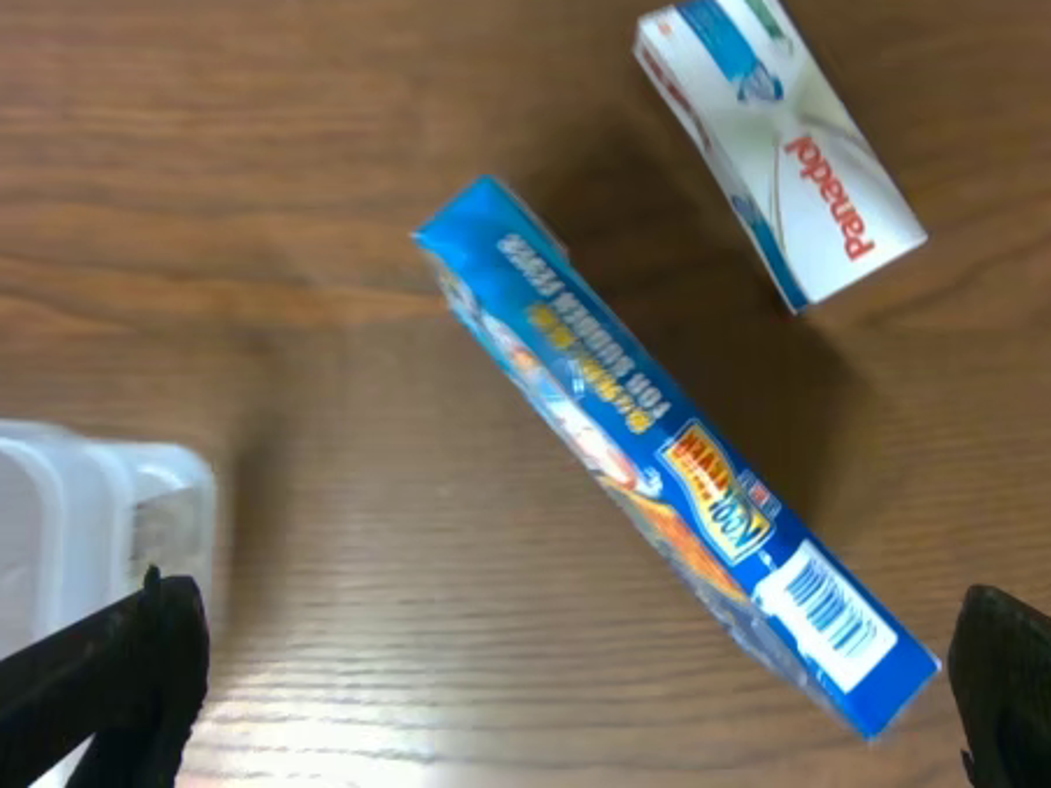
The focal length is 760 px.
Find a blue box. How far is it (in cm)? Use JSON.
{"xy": [777, 589], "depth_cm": 18.0}
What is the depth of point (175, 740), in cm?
8.8
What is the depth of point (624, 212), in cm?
29.3
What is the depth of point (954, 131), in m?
0.30
